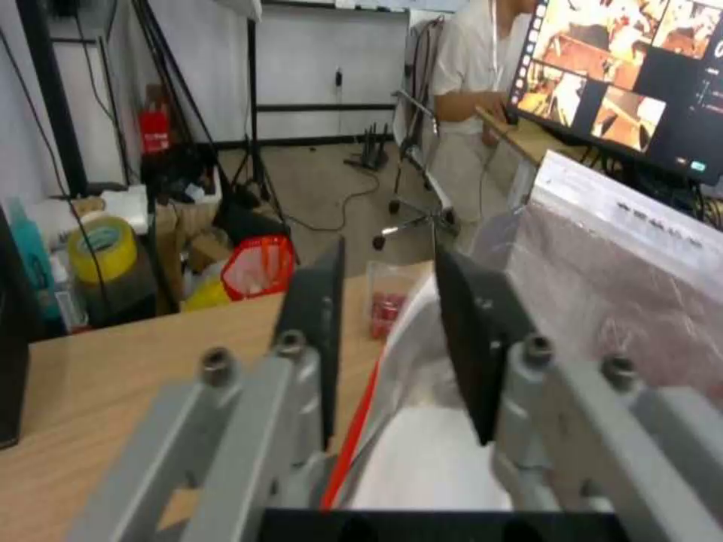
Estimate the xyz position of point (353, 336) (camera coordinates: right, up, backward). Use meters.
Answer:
(-0.008, -0.082, -0.635)

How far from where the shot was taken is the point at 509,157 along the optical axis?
4.876ft

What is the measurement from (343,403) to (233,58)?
2.41 metres

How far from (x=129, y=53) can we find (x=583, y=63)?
2.13 m

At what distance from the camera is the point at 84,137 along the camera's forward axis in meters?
1.33

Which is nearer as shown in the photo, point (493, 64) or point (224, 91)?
point (493, 64)

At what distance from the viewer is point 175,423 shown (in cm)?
7.2

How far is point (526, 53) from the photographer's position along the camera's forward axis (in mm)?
1188

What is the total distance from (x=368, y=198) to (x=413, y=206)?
32.9 cm

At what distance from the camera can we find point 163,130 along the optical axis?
82.09 inches

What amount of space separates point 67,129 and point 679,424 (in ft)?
4.43

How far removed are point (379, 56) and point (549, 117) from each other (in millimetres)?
2085

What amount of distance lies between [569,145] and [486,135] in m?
0.38

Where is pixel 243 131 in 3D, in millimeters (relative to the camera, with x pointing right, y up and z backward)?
(-844, 784, -2701)

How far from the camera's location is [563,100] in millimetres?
1161

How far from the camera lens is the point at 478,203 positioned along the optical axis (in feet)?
5.87

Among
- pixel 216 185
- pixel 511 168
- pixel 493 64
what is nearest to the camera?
pixel 511 168

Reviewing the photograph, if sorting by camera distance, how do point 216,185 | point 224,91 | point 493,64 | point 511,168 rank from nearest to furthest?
point 511,168 < point 493,64 < point 216,185 < point 224,91

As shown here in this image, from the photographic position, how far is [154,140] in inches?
83.16

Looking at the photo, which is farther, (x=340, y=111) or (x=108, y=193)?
(x=340, y=111)

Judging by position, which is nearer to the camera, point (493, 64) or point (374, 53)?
point (493, 64)

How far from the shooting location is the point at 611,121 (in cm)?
110.7

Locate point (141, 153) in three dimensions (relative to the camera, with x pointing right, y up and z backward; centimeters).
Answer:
(-123.2, 50.9, -207.5)
